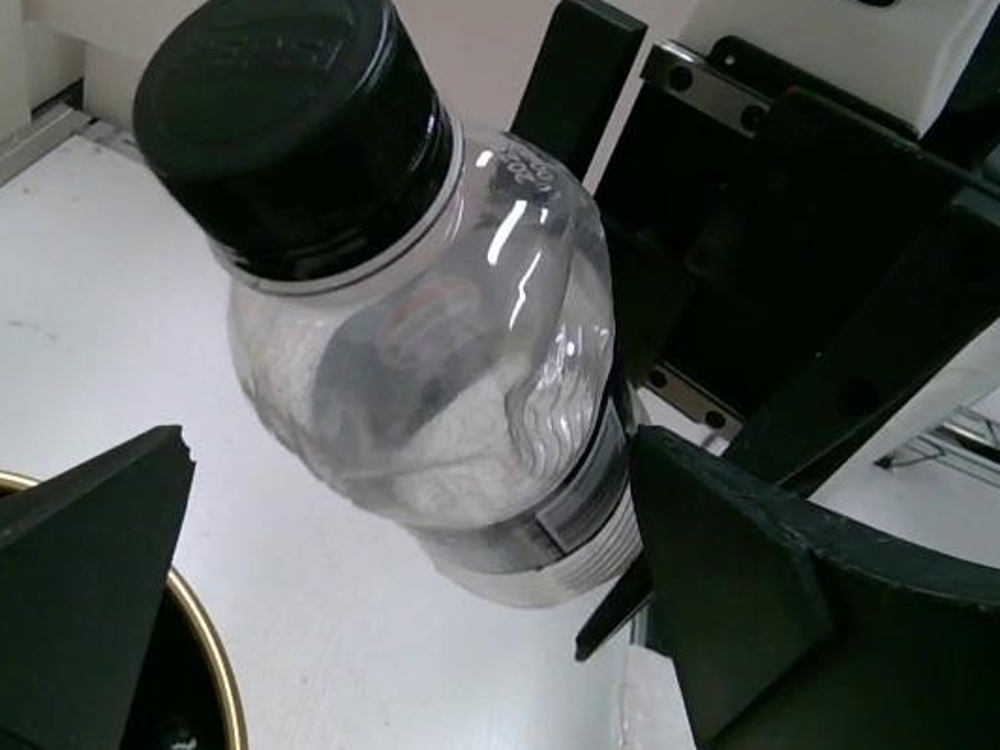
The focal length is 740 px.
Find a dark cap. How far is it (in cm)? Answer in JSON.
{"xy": [291, 124], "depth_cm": 6.7}
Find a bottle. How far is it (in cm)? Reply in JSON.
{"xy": [413, 255], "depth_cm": 8.2}
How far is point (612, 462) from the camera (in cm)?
13.0
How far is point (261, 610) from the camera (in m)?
0.526
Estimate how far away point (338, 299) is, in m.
0.082
